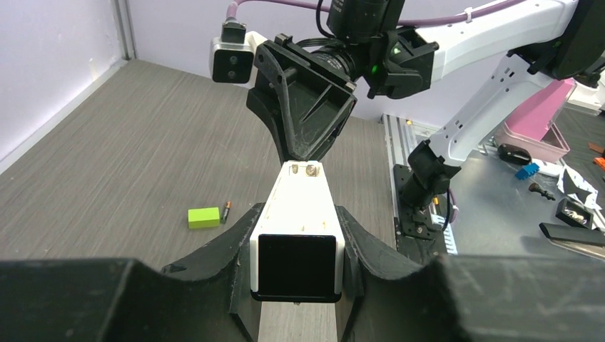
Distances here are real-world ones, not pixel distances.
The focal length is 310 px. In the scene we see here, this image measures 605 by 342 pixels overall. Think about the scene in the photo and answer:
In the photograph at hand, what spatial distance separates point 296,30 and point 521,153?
2.312 feet

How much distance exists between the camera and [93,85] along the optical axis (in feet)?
2.354

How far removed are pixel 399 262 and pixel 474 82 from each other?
87.1 centimetres

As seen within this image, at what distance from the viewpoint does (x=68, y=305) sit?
0.031 meters

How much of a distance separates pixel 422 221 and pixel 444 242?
0.059m

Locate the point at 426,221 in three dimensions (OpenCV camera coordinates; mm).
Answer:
(258, 103, 640)

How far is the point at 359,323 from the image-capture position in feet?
0.239

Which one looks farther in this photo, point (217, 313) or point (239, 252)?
point (239, 252)

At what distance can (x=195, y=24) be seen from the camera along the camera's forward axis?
76.5 centimetres

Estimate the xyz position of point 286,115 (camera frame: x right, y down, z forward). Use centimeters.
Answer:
(-1.3, -4.6, 25.0)

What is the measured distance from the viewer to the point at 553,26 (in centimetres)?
37.6

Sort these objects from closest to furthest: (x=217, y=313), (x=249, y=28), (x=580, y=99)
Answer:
(x=217, y=313), (x=249, y=28), (x=580, y=99)

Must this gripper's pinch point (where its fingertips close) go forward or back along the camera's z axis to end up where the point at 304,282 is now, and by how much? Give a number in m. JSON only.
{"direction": "back", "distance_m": 0.052}

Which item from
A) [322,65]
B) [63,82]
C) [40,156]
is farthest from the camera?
[63,82]

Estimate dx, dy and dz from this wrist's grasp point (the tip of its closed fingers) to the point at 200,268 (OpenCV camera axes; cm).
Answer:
(-2.1, 0.4, -7.7)

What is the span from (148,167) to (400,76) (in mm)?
484

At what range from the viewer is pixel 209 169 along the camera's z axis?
0.618 metres

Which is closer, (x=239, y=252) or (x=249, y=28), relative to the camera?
(x=239, y=252)

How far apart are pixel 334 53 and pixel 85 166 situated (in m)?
0.505

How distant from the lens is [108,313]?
3.4cm

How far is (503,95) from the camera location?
47.2 cm

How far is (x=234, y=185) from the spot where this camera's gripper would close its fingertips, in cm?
47.6

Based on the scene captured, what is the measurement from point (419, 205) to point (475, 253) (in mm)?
143

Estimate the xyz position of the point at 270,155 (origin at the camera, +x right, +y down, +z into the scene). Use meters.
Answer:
(-0.072, -0.036, 0.684)

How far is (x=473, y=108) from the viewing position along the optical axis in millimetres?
513

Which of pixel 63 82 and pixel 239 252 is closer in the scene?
pixel 239 252

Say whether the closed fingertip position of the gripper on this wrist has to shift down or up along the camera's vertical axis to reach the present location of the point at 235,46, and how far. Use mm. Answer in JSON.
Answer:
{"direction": "up", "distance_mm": 144}
